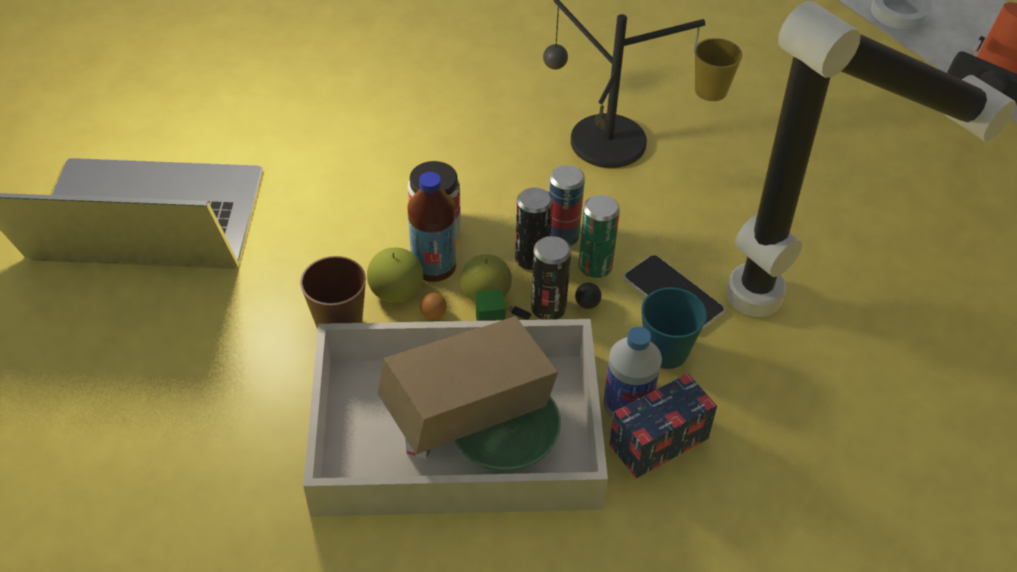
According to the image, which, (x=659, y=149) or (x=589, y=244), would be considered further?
(x=659, y=149)

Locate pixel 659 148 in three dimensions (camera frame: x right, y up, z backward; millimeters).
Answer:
(257, 234, -1965)

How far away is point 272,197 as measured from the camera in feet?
6.14

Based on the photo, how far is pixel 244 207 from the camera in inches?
72.37

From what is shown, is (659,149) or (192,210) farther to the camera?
(659,149)

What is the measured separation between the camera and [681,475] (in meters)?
1.54

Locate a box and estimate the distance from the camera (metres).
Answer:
(466, 383), 1.454 metres

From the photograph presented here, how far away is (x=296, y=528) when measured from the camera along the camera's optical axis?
1478 millimetres

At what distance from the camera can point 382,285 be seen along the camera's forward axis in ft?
5.51

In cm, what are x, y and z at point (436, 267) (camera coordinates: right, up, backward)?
(-10.8, 2.8, -173.4)

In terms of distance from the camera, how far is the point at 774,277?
1688 millimetres

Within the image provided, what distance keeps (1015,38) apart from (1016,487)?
703 mm

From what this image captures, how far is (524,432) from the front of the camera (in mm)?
1573

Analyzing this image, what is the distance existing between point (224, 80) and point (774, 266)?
3.413 ft

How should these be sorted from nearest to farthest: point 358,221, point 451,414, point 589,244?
1. point 451,414
2. point 589,244
3. point 358,221

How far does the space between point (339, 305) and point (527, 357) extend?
279 mm

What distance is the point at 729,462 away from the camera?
1.55 m

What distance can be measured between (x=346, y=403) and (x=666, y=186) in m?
0.66
